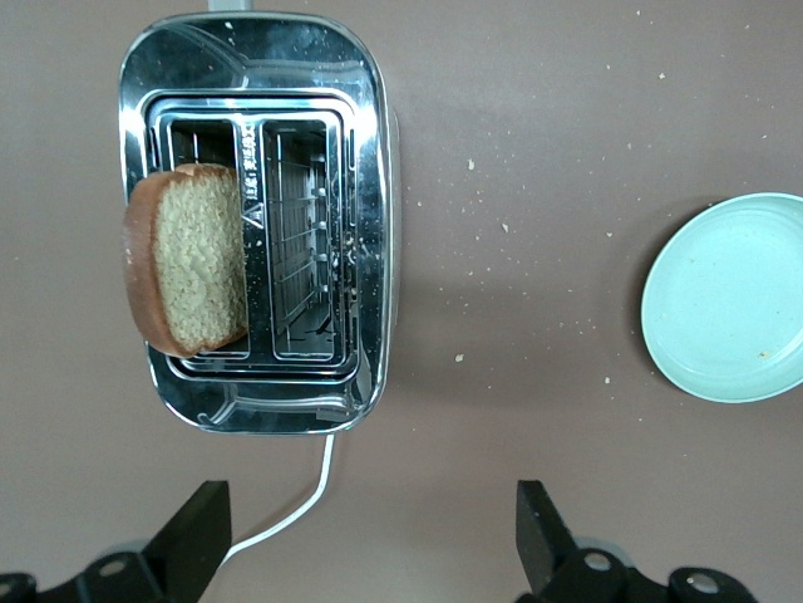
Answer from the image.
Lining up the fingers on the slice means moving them 4 inches left and 3 inches up.
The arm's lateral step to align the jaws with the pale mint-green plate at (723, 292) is 12 inches right.
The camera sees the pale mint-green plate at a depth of 18 inches.
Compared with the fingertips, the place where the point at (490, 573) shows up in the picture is lower.
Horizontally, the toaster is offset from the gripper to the left.
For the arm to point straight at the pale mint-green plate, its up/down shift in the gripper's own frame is 2 inches up.
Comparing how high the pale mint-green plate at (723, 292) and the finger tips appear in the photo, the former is higher.
